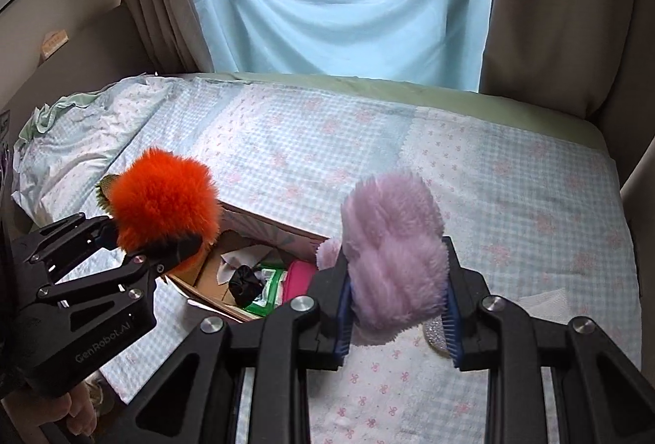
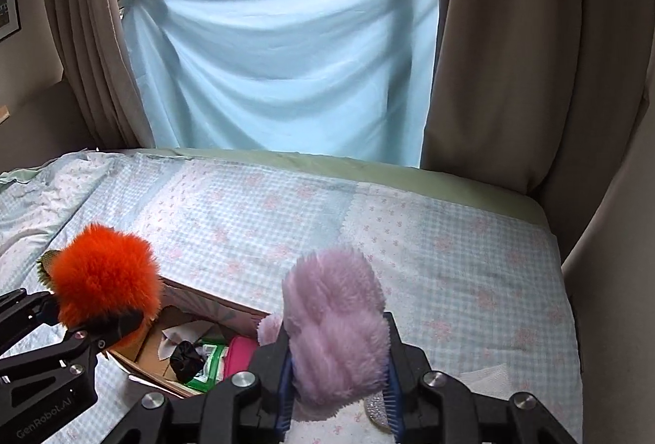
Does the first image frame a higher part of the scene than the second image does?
no
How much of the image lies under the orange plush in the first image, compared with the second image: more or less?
more
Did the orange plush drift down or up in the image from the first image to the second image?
down
